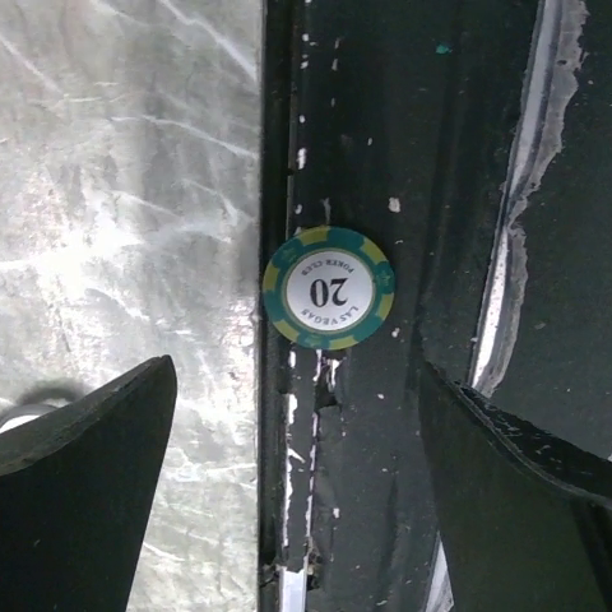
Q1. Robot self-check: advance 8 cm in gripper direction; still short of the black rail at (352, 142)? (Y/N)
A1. N.

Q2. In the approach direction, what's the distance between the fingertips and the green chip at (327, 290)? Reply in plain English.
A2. 3.1 cm in the pointing direction.

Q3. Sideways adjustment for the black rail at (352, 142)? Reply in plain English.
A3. About 1.5 cm to the right.

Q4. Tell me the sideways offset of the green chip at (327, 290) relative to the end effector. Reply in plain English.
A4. 0.9 cm to the right.

